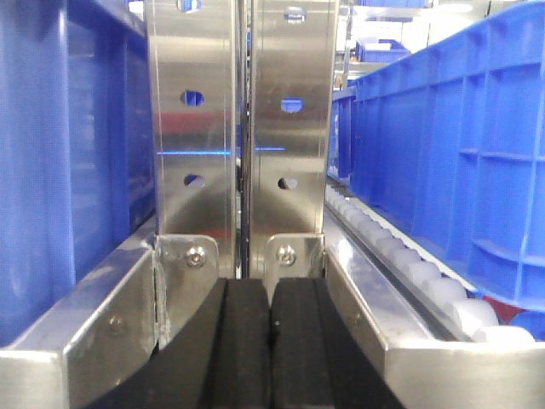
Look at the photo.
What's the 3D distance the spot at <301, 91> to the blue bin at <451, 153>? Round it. 13 cm
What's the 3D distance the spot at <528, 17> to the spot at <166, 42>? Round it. 19 cm
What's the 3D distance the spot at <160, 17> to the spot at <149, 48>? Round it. 2 cm
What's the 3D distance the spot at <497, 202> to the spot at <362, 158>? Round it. 31 cm
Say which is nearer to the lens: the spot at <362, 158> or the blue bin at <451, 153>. the blue bin at <451, 153>
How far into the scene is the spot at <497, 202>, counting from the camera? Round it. 24 cm
